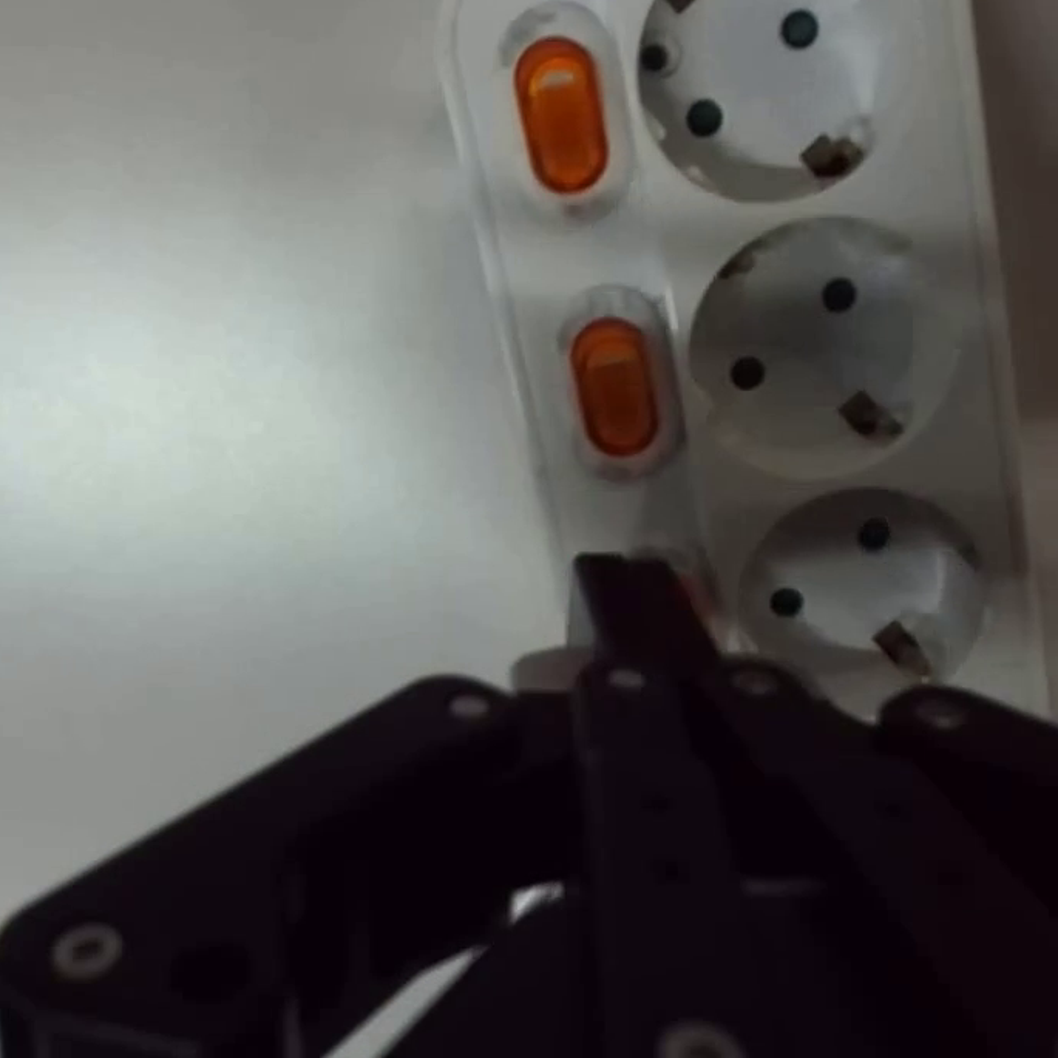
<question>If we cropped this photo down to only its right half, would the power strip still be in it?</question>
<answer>yes</answer>
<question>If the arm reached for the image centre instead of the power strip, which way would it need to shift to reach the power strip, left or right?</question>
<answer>right</answer>
